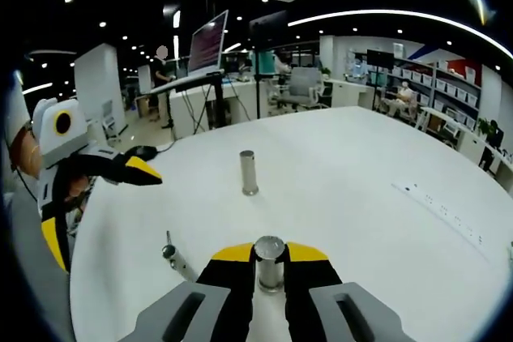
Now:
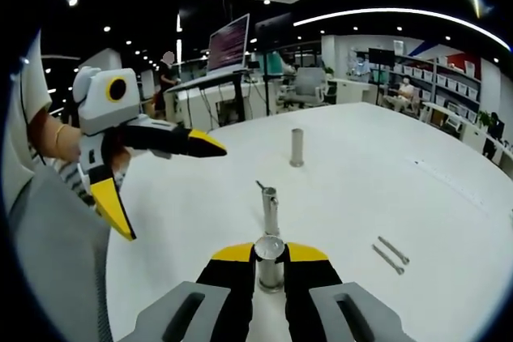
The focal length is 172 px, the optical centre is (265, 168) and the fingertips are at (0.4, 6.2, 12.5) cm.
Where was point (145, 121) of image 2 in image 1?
[93, 149]
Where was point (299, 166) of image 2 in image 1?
[253, 194]
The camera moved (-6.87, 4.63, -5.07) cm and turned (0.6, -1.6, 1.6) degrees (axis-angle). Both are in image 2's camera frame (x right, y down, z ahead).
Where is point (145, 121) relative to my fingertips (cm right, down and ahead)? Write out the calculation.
In image 1: (93, 149)
Lens distortion: too large to triangulate
Estimated depth ≈ 16.7 cm
Right of the camera ≈ -14.6 cm
Down from the camera ≈ -5.6 cm
Offset = (right, down, depth) - fingertips = (-14.6, -5.6, 16.7) - (0.4, 6.2, 12.5) = (-15.0, -11.8, 4.2) cm
If I closed now, would that point be between the fingertips? no
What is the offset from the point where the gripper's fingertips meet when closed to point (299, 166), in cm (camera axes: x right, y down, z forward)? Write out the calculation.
In image 1: (253, 194)
Lens distortion: small
With the camera's turn undone = (253, 194) rotated by (-0.6, 1.6, -1.6) degrees = (259, 196)
Disparity in x = 259 - 299 = -40 px
Pixels from centre = 259 - 265 = -6 px
Depth = (focal length × move right - pixels from centre × move ahead) / disparity = (172 × (-6.87) - (-6) × (-5.07)) / (-40) = (-1181.64 - 30.42) / (-40) = -1212.06 / (-40) = 30.3 cm
Right of the camera = (x - centre x) × depth / focal length = (299 - 265) × 30.3 / 172 = 6.0 cm
Down from the camera = (y - centre y) × depth / focal length = (166 - 168) × 30.3 / 172 = -0.4 cm
Offset = (right, down, depth) - fingertips = (6.0, -0.4, 30.3) - (0.4, 6.2, 12.5) = (5.6, -6.6, 17.8) cm
If I closed now, would that point be between the fingertips? no
